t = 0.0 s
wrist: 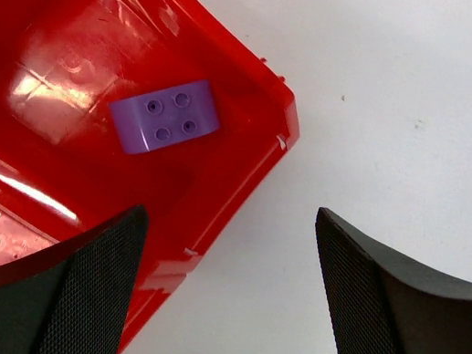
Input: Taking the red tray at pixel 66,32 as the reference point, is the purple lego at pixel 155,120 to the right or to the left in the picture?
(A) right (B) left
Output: A
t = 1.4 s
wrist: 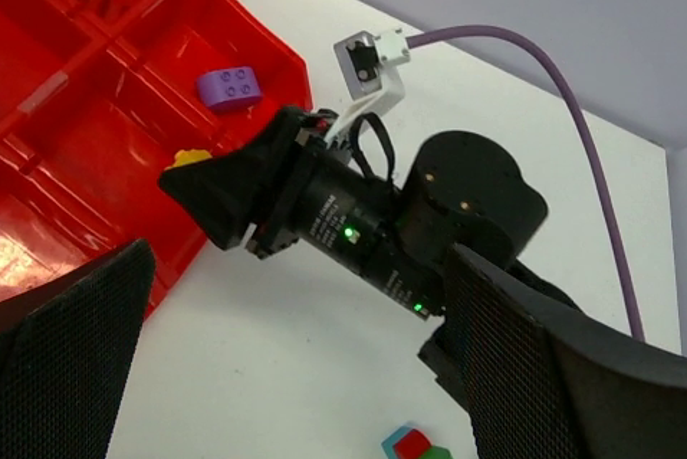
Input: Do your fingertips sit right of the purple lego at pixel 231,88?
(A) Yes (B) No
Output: A
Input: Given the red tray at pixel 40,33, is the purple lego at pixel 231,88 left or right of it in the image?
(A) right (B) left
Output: A
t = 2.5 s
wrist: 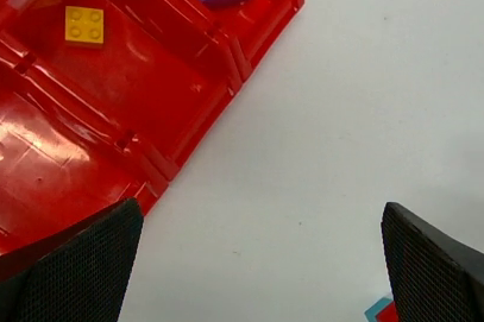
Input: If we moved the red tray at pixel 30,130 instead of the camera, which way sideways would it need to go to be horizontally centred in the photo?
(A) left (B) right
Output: B
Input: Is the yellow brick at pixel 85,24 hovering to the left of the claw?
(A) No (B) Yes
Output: B
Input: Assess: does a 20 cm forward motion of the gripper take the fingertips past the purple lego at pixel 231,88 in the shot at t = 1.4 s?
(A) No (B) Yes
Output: A
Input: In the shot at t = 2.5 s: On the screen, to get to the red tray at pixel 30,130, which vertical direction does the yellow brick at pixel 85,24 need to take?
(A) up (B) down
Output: B
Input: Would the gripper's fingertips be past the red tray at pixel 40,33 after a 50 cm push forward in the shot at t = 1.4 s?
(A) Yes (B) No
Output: A
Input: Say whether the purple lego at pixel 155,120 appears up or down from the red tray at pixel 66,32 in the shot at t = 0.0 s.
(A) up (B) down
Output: B
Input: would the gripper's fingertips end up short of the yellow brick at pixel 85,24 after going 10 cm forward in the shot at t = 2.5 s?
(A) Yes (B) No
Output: A
